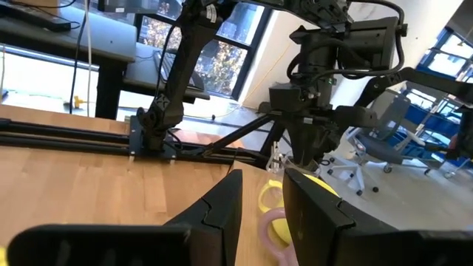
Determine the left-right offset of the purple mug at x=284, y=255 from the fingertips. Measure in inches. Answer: About 2.0 in to the right.
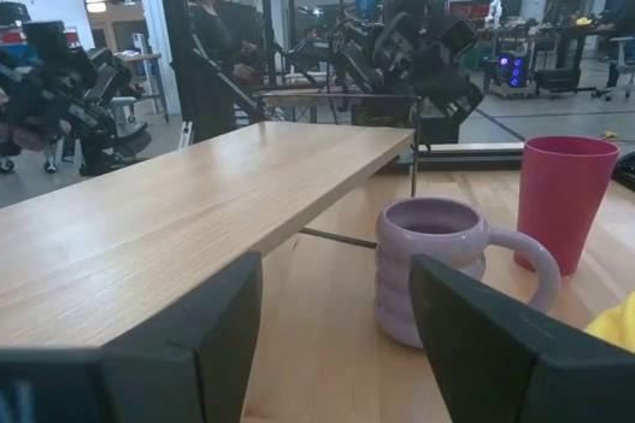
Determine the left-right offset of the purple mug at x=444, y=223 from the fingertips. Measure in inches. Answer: About 4.5 in to the right.
